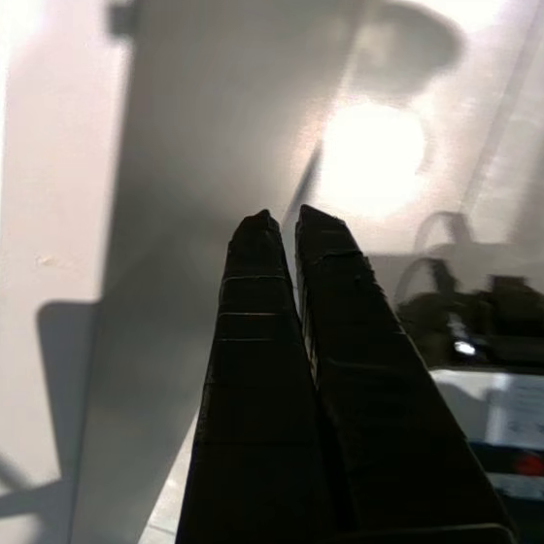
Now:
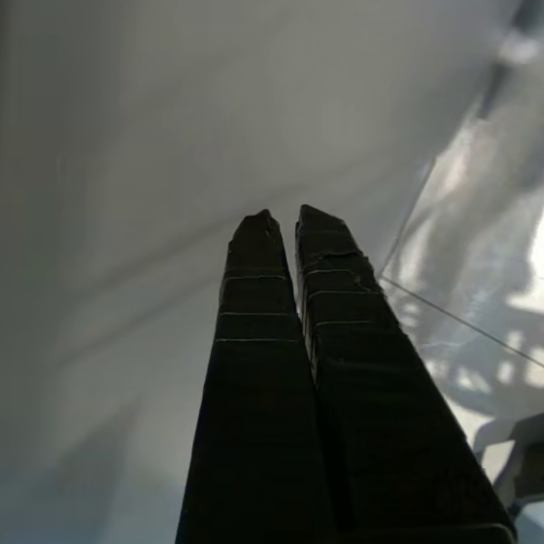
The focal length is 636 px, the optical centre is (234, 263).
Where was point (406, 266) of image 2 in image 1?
hidden
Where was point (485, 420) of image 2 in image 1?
hidden
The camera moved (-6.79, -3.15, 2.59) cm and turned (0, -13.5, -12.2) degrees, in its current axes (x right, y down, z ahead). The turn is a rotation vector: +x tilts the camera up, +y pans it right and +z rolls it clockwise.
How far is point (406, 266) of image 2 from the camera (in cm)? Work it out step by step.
Match in image 1: hidden, so can't triangulate
Estimated depth ≈ 89.9 cm
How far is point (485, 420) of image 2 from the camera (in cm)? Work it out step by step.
Match in image 1: hidden, so can't triangulate
Estimated depth ≈ 91.6 cm
